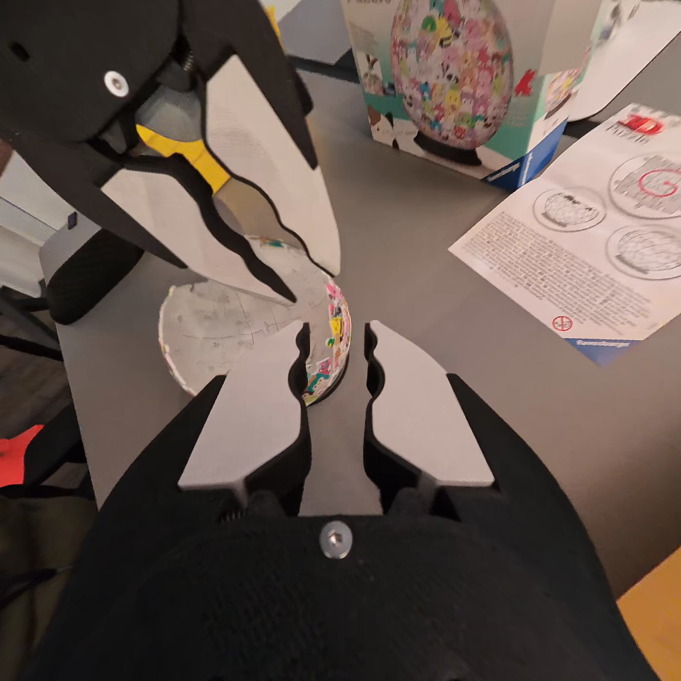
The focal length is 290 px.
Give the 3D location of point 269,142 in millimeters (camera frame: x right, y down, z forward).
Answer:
(-26, -74, 106)

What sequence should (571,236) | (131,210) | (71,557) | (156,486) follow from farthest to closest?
(71,557) > (571,236) > (131,210) > (156,486)

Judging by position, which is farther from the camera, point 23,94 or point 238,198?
point 238,198

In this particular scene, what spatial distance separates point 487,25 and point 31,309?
2.074m

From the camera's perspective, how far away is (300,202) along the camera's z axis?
0.122 m

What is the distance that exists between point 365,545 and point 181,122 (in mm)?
159

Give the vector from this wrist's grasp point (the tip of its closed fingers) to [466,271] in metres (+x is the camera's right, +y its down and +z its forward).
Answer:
(0.112, -0.053, 0.106)

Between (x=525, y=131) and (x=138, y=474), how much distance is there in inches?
11.92

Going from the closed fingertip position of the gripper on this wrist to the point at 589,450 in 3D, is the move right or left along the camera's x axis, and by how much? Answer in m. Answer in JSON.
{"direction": "right", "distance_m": 0.158}

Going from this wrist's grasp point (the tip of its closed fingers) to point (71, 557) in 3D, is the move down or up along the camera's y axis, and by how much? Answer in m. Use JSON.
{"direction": "down", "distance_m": 0.263}

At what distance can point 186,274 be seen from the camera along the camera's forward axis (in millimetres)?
384

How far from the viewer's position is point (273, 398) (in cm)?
8.5

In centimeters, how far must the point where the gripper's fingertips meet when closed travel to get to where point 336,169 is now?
29.9

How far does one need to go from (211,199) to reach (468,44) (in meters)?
0.219

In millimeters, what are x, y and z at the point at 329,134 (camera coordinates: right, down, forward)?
(-15, -281, 391)

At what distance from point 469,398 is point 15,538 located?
47.7cm

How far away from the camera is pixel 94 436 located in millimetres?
328

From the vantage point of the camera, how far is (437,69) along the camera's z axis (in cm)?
22.9

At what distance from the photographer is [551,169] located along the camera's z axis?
25.7 cm

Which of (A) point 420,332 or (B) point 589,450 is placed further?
(A) point 420,332

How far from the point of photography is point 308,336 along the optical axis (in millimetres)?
122

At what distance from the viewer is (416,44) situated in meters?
0.227

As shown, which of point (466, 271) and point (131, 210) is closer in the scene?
point (131, 210)

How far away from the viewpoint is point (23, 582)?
0.278 meters

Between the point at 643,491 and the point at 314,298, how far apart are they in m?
0.223

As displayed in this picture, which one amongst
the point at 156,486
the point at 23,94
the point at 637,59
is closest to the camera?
the point at 156,486

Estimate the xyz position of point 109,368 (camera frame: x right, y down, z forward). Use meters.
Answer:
(-0.295, 0.036, 0.364)
